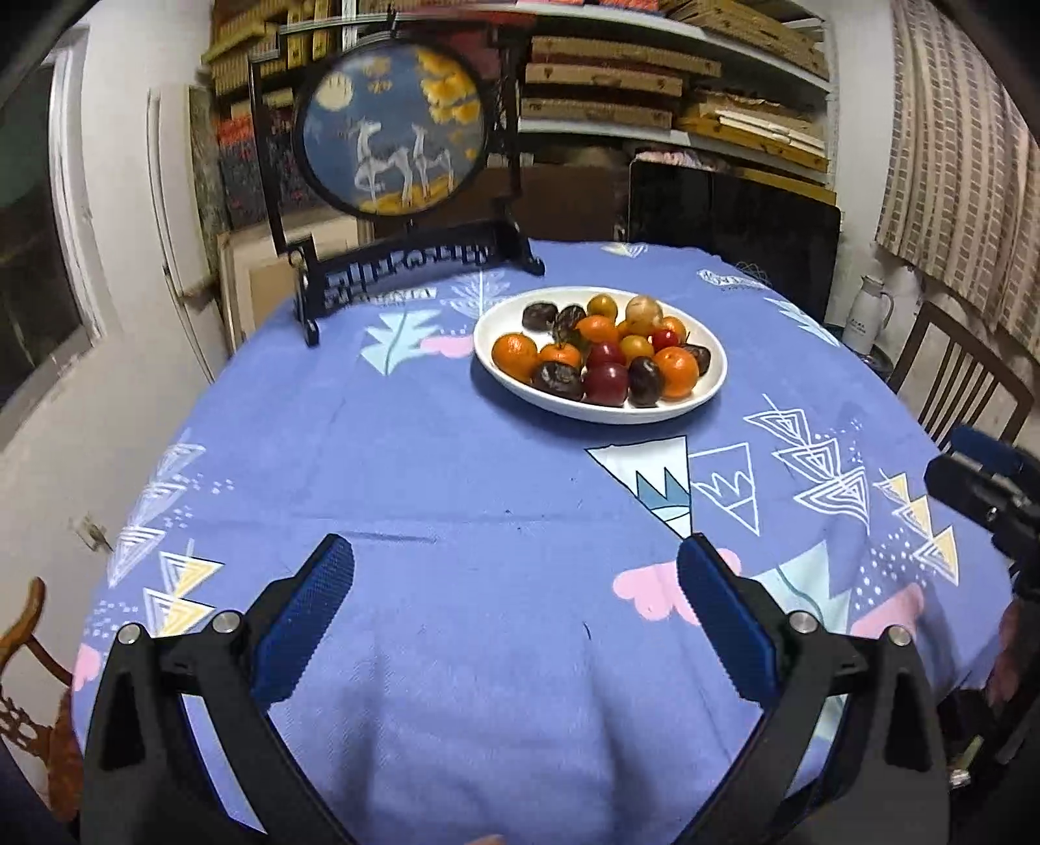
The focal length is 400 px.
1. The orange fruit at pixel <514, 353> less wide than 80 mm? Yes or no?
yes
2. What distance is there between the red fruit at pixel <608, 379> and the orange fruit at pixel <514, 353>? Reply in plain English.
About 81 mm, straight-line.
3. Which object, the black stand at pixel <326, 283> or the red fruit at pixel <608, 379>, has more distance to the camera? Reply in plain English.
Probably the black stand.
4. Which is closer to where the photo was taken from, the orange fruit at pixel <514, 353> or the white oval plate at pixel <500, 318>? Reply in plain English.
The orange fruit is closer to the camera.
